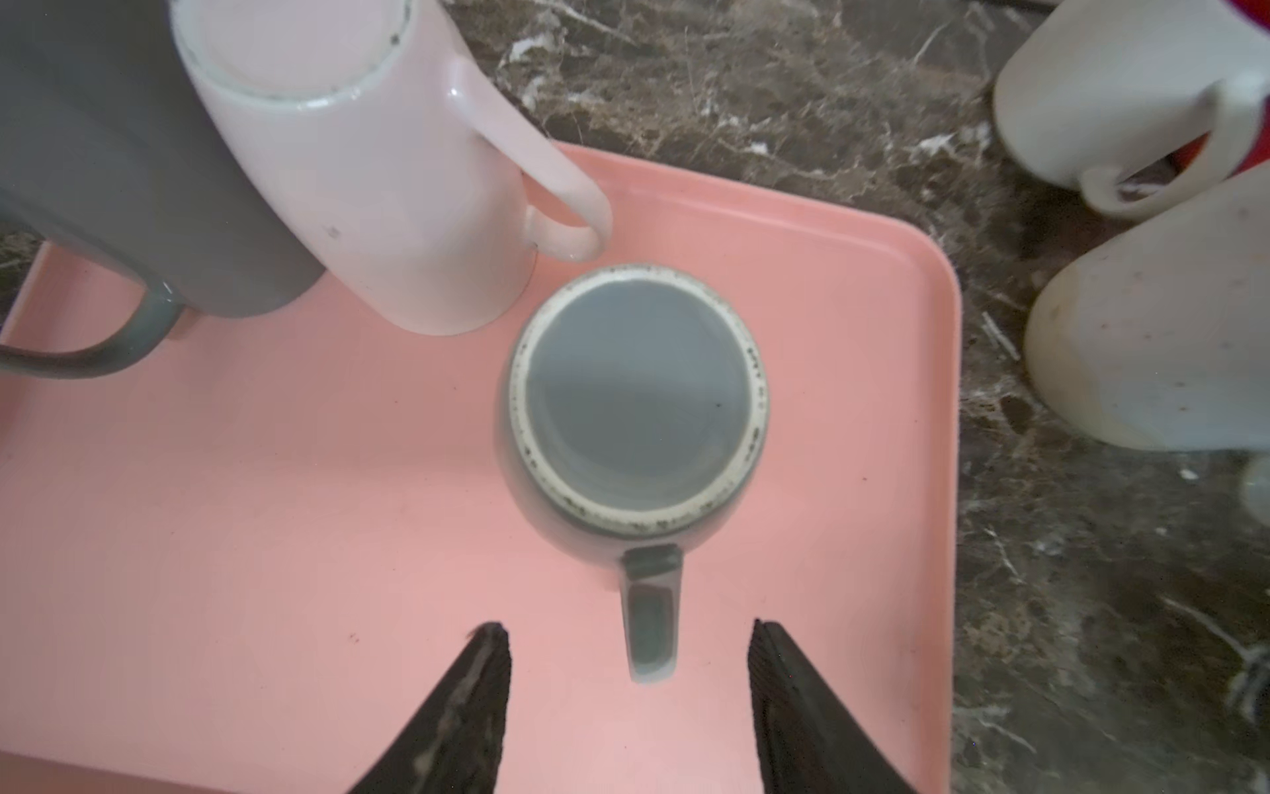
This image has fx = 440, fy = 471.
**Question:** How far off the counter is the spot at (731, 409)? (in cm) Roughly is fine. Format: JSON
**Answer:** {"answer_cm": 10}

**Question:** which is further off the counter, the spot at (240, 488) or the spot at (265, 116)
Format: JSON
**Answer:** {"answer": "spot at (265, 116)"}

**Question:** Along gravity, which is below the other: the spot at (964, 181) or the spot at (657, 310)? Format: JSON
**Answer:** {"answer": "spot at (964, 181)"}

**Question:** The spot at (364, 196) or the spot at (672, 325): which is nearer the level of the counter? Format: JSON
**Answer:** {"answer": "spot at (364, 196)"}

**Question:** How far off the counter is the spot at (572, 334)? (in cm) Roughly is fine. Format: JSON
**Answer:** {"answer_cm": 10}

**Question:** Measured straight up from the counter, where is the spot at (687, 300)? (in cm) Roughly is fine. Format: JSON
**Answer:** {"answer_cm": 10}

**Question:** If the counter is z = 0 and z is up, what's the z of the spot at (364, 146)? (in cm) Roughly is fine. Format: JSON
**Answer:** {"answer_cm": 9}

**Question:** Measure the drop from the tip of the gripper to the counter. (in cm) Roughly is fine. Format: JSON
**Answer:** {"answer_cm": 9}

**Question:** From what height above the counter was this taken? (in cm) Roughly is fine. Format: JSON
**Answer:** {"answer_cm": 19}

